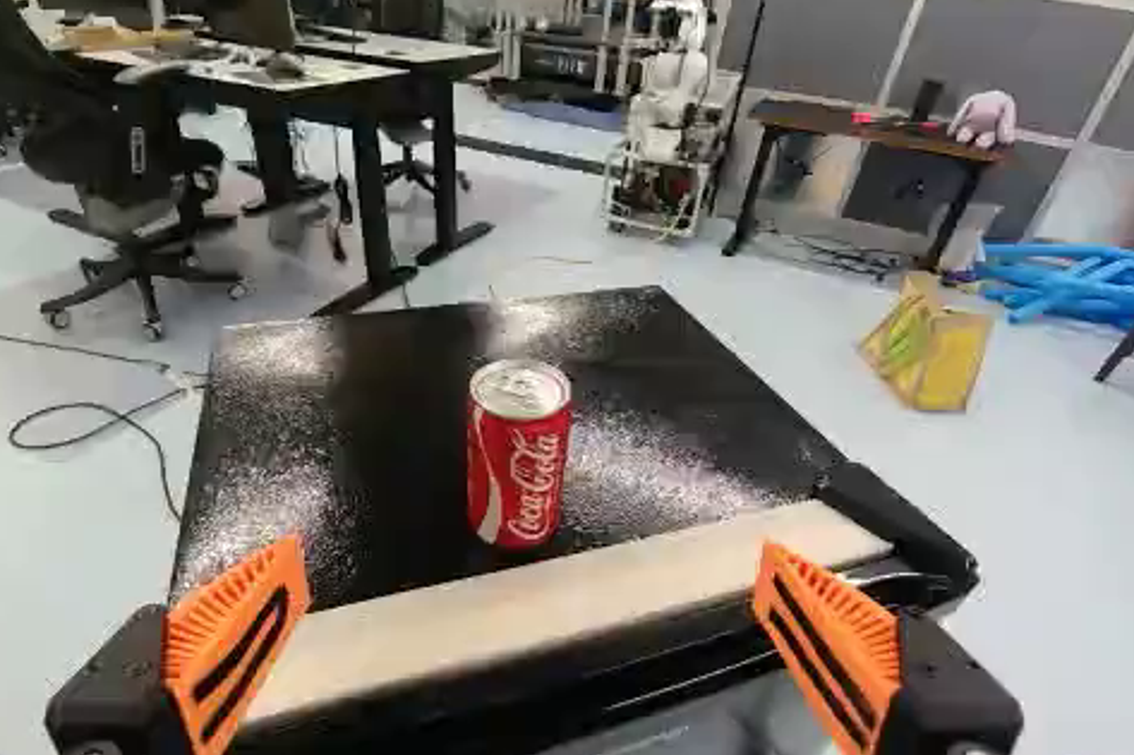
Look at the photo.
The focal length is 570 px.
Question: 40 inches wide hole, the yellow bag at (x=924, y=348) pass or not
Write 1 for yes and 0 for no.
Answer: 1

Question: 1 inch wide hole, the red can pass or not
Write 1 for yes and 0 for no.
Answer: 0

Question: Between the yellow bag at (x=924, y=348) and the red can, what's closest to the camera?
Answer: The red can is closest.

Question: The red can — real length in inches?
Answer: Estimated 4.5 inches.

